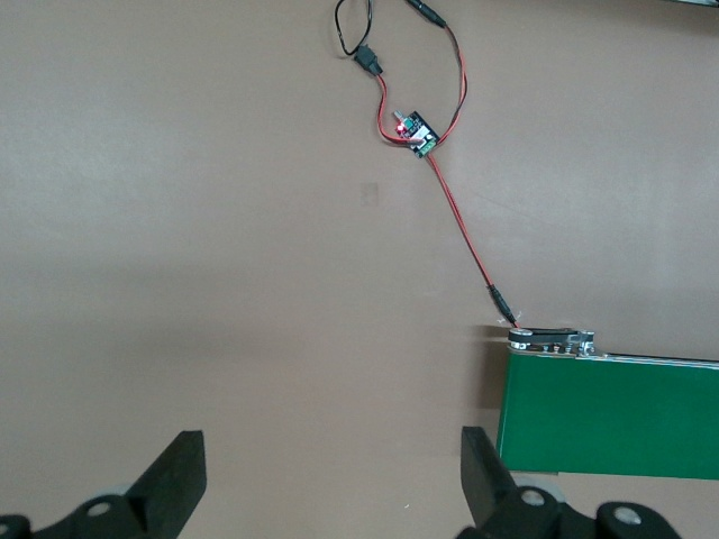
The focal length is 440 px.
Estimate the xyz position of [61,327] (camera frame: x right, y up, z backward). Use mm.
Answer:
(-388, -68, -555)

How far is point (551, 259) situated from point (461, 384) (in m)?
0.207

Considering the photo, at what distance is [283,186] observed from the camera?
1.804ft

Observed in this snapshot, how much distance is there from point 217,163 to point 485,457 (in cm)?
50.8

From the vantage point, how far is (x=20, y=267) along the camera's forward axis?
54.3 centimetres

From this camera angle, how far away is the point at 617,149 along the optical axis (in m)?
0.567

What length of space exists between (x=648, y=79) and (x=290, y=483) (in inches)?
28.31

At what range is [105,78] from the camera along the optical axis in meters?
0.522

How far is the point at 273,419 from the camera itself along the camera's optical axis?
58.7cm

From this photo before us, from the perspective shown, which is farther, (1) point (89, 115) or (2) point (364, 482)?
(2) point (364, 482)

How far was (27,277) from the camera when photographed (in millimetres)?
545

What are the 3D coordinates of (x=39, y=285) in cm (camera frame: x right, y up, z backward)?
(-41.0, -1.4, -54.7)

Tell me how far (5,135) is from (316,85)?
15.02 inches

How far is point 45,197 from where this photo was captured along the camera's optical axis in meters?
0.535

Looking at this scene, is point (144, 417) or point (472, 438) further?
point (144, 417)

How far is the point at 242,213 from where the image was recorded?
1.809ft

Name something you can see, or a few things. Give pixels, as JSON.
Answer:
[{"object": "red wire", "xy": [461, 219]}]

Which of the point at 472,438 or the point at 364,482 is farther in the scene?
the point at 364,482
